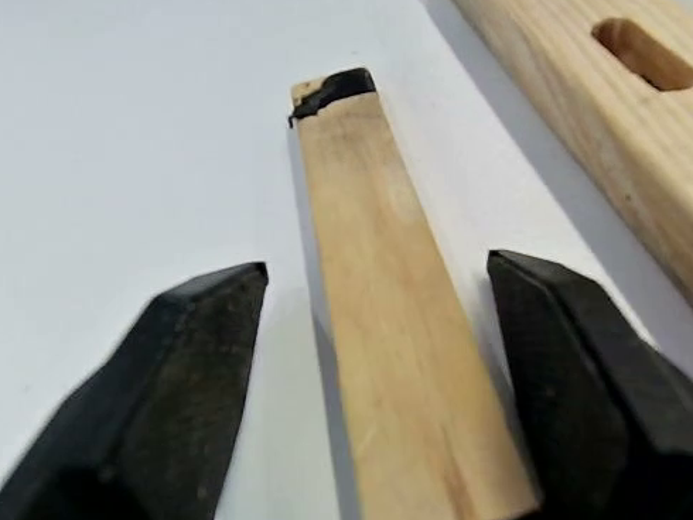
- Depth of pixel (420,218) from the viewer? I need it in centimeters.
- 10.3 cm from the camera.
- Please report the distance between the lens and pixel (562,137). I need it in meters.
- Roughly 0.128 m.
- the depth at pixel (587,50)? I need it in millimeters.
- Depth: 119 mm.
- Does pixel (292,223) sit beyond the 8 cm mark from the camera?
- Yes.
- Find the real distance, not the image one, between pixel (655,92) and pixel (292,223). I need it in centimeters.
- Estimated: 10.1 cm.
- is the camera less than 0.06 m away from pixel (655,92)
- No.
